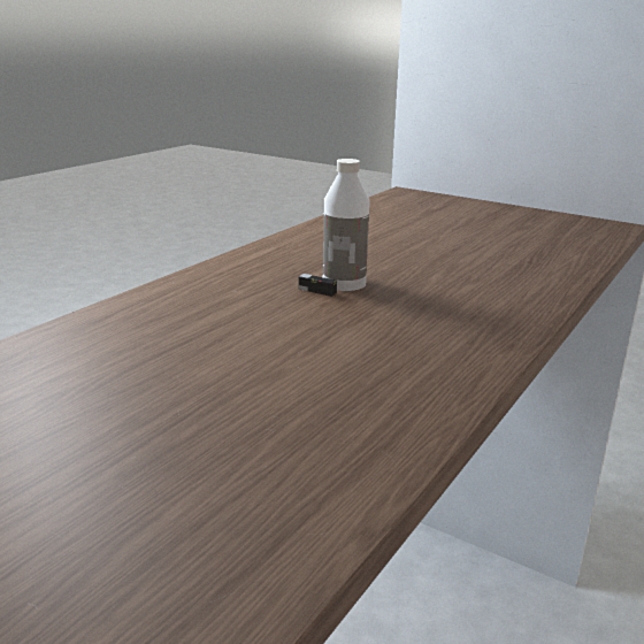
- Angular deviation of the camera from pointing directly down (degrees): 66
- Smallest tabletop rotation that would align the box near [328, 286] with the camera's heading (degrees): 61
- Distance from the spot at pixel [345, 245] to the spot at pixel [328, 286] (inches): 2.4
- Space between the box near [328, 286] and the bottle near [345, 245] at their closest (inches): 0.4
